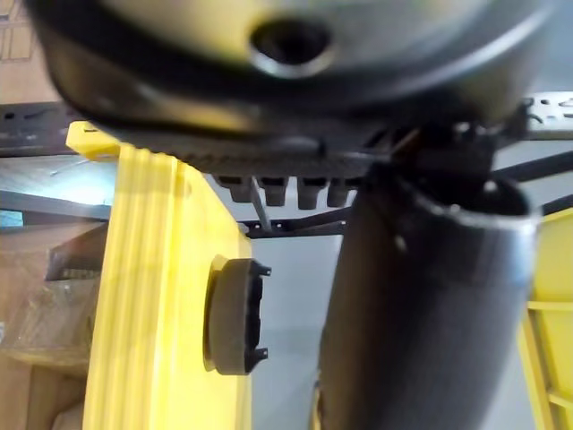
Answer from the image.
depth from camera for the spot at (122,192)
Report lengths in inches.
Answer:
8.7 in.
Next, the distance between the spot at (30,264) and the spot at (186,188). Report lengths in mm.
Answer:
Just about 350 mm.
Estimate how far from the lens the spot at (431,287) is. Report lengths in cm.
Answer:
Approximately 4.5 cm.
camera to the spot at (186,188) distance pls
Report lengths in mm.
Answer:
Depth: 244 mm.
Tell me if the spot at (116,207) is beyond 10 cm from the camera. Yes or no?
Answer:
yes
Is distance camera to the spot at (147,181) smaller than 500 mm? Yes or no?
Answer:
yes
